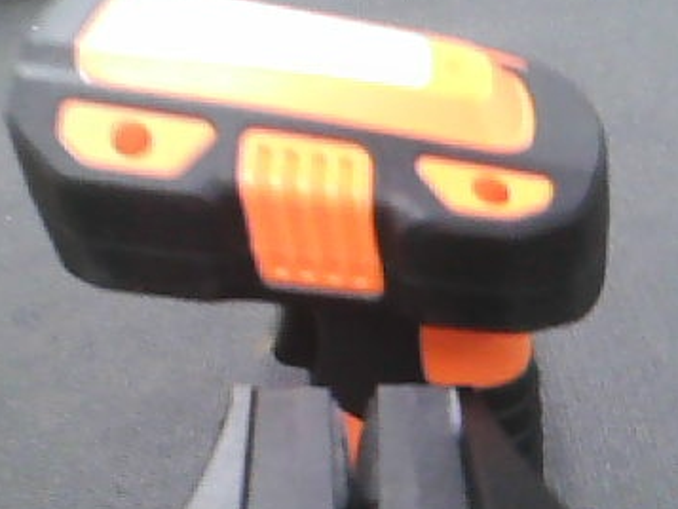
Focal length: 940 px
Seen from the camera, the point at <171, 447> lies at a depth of 34 centimetres.
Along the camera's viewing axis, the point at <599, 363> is 34 centimetres out.
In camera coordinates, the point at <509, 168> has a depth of 15 centimetres.
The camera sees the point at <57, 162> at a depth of 15 centimetres.
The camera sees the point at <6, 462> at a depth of 34 centimetres.
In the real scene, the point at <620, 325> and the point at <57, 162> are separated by 26 centimetres, point to point.
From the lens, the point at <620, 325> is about 35 centimetres away.
